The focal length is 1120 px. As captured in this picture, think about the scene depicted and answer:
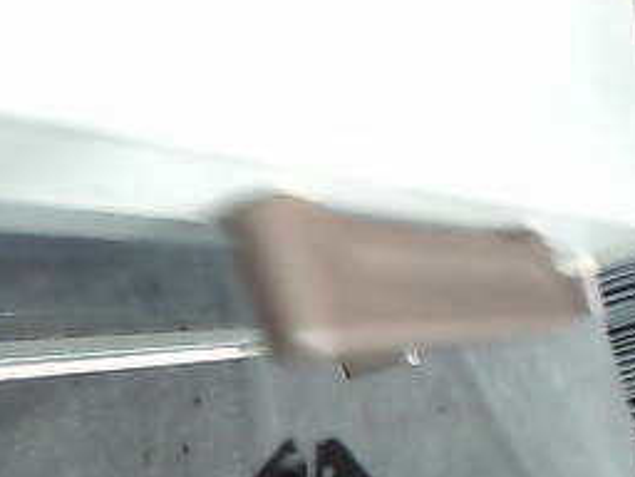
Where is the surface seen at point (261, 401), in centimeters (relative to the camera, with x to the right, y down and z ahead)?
(-2.5, 7.2, 50.4)

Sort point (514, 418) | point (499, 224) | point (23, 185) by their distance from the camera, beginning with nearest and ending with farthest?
point (23, 185), point (499, 224), point (514, 418)

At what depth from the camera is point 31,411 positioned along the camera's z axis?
15.03 inches

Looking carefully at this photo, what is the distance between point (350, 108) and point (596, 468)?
2.423ft

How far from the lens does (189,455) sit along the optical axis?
0.449m

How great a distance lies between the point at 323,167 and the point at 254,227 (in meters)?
0.015

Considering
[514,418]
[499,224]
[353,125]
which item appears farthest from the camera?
[514,418]

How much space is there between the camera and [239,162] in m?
0.159

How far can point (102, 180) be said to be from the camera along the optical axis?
0.152m

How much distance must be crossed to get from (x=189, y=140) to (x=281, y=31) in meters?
0.031

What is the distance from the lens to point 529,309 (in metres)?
0.259

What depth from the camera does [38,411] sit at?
0.385m

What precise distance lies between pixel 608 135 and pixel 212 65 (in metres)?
0.202

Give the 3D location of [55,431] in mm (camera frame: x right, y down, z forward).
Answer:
(-90, 66, 390)

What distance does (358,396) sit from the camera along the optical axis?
1.908ft

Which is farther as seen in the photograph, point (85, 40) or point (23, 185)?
point (23, 185)

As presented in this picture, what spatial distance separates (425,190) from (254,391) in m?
0.309

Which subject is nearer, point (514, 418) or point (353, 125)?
point (353, 125)

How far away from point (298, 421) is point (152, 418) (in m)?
0.106

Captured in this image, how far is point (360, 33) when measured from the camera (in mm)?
192

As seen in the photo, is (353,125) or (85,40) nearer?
(85,40)

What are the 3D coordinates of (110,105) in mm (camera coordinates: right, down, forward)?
(-24, -15, 129)

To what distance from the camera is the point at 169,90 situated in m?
0.138
